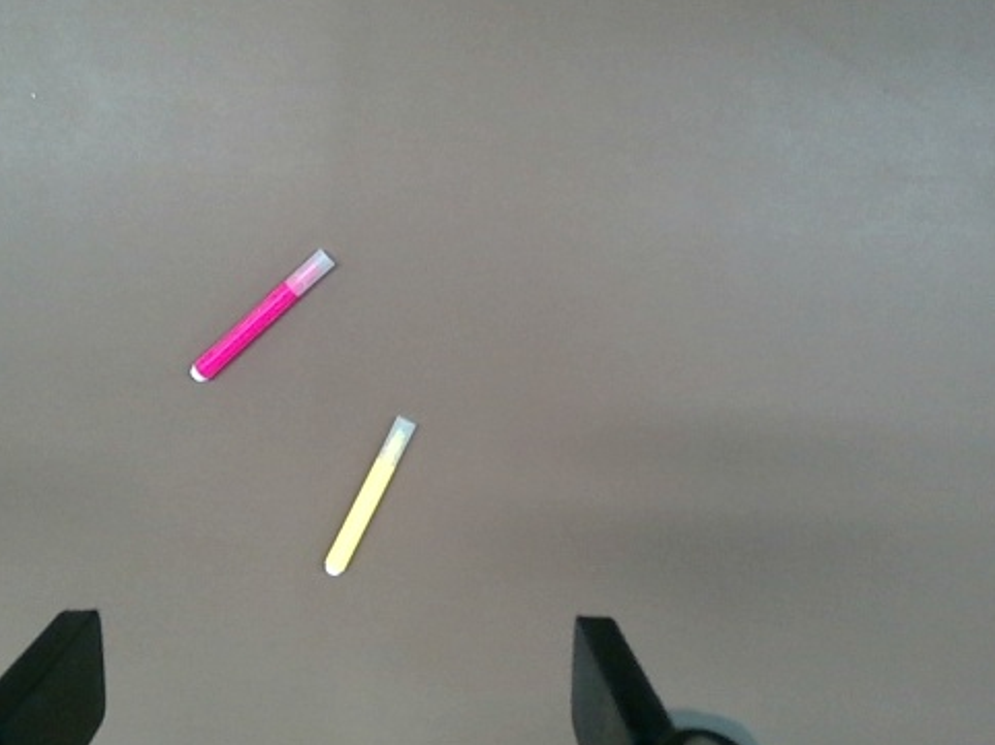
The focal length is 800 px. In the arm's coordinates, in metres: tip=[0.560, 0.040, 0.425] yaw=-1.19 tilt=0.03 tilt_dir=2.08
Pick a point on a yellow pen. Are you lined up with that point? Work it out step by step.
Yellow pen: pixel (382, 469)
Where the gripper would land: (394, 354)
Offset right in the image ≈ -0.010 m
Offset up in the image ≈ -0.087 m
Image right, in the arm's axes = (cos(yaw), sin(yaw)) = (cos(-1.19), sin(-1.19)) = (0.372, -0.928)
Image up, in the arm's axes = (-sin(yaw), cos(yaw)) = (0.928, 0.372)
Move = offset right * image right + offset up * image up = -0.010 * (0.372, -0.928) + (-0.087) * (0.928, 0.372) = (-0.084, -0.023) m
Goal = tip + move = (0.560, 0.040) + (-0.084, -0.023) = (0.476, 0.017) m
Length of the move = sqrt((-0.084)^2 + (-0.023)^2) = 0.087 m
Lined up (within 0.02 m)? 0.087 >= 0.02, so no
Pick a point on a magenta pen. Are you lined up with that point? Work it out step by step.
Magenta pen: pixel (285, 294)
Where the gripper would land: (394, 354)
Offset right in the image ≈ -0.077 m
Offset up in the image ≈ 0.046 m
Image right, in the arm's axes = (cos(yaw), sin(yaw)) = (cos(-1.19), sin(-1.19)) = (0.372, -0.928)
Image up, in the arm's axes = (-sin(yaw), cos(yaw)) = (0.928, 0.372)
Move = offset right * image right + offset up * image up = -0.077 * (0.372, -0.928) + 0.046 * (0.928, 0.372) = (0.014, 0.089) m
Goal = tip + move = (0.560, 0.040) + (0.014, 0.089) = (0.574, 0.129) m
Length of the move = sqrt(0.014^2 + 0.089^2) = 0.090 m
Lined up (within 0.02 m)? 0.090 >= 0.02, so no
